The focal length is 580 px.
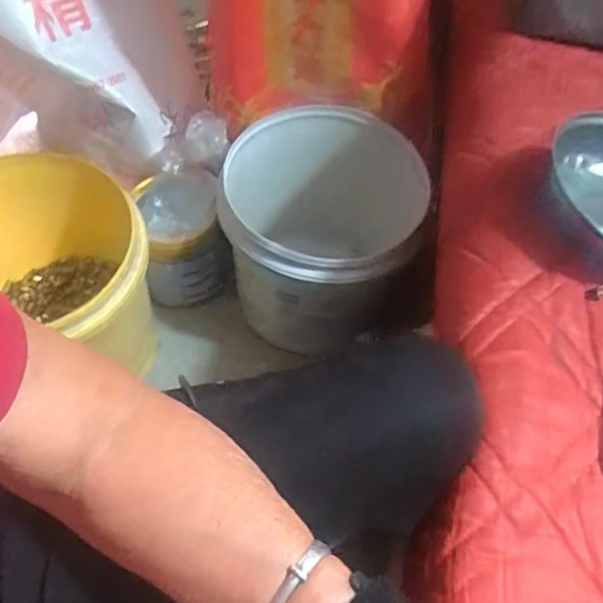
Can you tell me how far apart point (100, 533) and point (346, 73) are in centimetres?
71.0

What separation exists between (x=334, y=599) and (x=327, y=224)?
74.3 centimetres

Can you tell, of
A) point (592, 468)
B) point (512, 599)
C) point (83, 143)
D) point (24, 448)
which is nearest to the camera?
point (24, 448)

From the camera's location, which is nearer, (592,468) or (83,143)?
(592,468)

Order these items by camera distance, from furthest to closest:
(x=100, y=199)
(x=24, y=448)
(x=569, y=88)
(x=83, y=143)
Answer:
1. (x=83, y=143)
2. (x=100, y=199)
3. (x=569, y=88)
4. (x=24, y=448)

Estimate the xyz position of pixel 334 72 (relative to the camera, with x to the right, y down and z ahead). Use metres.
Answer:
(0.047, -0.330, 0.836)

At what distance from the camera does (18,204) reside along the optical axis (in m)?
0.797

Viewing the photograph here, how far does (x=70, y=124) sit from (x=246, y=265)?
45.5 centimetres

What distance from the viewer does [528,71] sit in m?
0.573

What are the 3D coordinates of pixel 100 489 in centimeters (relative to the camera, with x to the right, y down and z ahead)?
(-9.6, 9.0, 27.9)

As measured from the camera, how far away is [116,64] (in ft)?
2.837

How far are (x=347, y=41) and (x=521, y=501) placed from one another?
63.4 centimetres

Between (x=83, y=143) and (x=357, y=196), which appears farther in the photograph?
(x=83, y=143)

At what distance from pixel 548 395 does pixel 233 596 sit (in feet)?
0.814

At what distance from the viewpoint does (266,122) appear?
811 millimetres

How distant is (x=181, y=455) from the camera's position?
0.964 feet

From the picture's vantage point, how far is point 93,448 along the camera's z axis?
0.280m

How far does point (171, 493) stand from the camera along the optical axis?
0.919 ft

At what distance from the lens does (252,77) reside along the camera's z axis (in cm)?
100.5

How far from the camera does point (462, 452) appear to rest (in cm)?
36.0

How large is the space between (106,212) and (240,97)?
425 millimetres

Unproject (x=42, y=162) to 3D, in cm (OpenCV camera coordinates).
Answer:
(-33.5, -18.0, 75.2)

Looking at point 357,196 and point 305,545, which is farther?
point 357,196
